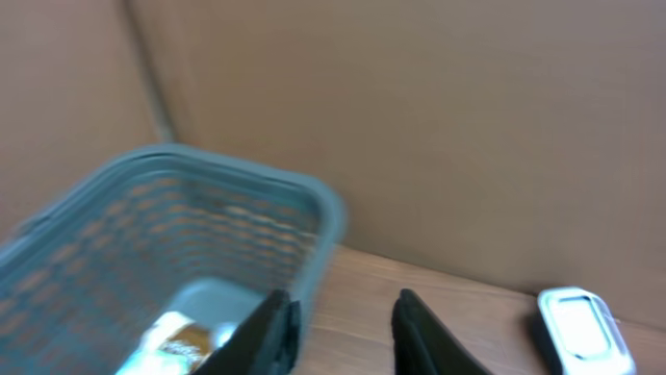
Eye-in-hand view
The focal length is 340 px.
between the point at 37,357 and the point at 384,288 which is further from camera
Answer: the point at 384,288
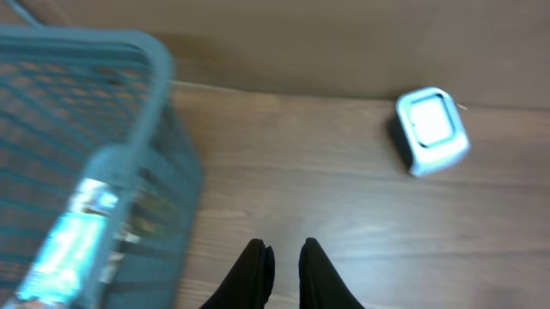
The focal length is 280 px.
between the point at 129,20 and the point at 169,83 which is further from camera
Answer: the point at 129,20
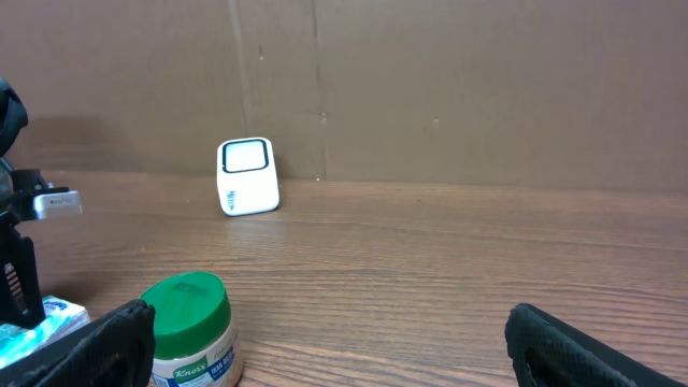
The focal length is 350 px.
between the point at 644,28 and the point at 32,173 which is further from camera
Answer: the point at 644,28
